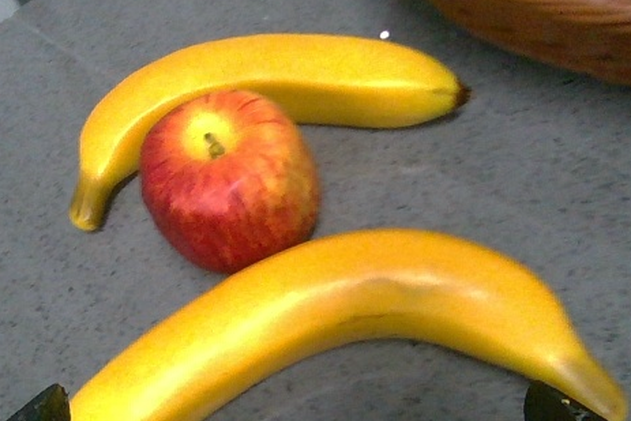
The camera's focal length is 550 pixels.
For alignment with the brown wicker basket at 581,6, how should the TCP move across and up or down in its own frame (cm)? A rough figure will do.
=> Right 12 cm, up 6 cm
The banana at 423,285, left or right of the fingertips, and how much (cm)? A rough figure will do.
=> Right 5 cm
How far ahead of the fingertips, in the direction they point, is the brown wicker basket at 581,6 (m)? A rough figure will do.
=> 0.15 m
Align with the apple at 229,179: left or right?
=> Left
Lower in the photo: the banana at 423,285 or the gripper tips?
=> The gripper tips
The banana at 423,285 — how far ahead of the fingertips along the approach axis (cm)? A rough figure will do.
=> 8 cm
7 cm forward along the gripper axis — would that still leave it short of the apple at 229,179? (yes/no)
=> Yes
